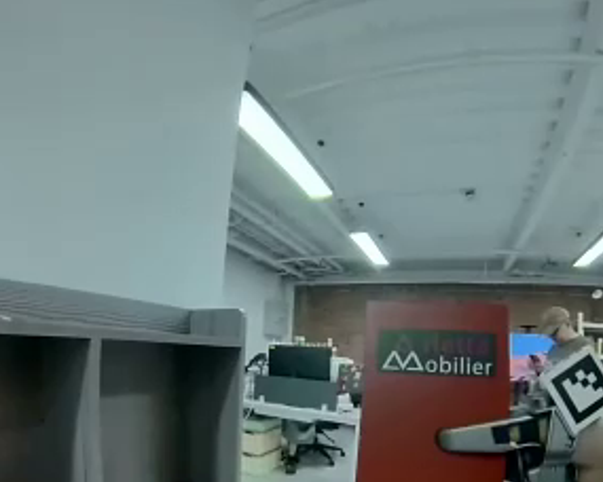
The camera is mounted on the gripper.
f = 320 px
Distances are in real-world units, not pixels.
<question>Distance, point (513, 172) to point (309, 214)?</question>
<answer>7.1 feet</answer>
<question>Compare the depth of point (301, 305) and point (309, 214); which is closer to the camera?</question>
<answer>Point (309, 214)</answer>
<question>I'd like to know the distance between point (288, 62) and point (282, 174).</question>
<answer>4.3 feet</answer>
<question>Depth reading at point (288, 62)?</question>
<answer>6.4 feet</answer>
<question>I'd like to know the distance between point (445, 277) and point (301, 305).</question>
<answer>7.0 feet</answer>
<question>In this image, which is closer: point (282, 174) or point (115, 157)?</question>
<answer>Point (115, 157)</answer>
